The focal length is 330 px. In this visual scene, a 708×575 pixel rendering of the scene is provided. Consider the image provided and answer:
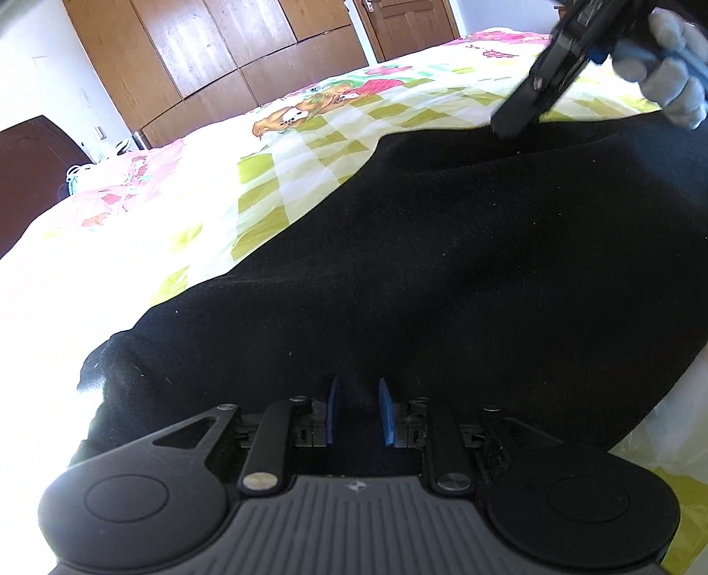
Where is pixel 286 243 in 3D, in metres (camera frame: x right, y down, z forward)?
(-0.049, -0.042, 0.220)

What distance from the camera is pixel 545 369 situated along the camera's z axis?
0.127 m

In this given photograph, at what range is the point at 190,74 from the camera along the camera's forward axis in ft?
5.183

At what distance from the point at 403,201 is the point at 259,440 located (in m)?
0.159

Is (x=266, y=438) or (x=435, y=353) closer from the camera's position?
(x=266, y=438)

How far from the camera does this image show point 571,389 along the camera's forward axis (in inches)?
4.61

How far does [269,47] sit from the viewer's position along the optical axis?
5.364 feet

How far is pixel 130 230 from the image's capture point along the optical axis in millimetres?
391

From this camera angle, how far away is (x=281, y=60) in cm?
172.0

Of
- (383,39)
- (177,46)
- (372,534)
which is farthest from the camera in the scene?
(383,39)

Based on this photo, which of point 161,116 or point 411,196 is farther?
point 161,116

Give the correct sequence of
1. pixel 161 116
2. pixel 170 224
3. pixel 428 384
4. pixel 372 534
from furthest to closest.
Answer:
pixel 161 116 → pixel 170 224 → pixel 428 384 → pixel 372 534

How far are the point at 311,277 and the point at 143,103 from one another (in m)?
2.385

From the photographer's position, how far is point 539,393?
0.122m

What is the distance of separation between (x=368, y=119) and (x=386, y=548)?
0.511 meters

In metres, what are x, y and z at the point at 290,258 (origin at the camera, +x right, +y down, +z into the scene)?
(-0.044, -0.029, 0.209)

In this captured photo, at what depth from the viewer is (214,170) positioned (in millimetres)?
497

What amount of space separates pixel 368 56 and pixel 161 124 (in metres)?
1.717

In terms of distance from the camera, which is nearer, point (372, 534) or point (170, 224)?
point (372, 534)

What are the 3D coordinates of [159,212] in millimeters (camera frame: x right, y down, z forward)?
(-288, -134, 408)

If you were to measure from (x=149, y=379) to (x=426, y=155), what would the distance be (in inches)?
8.88

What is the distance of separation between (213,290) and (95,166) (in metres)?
1.185

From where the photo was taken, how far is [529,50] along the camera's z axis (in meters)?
0.585
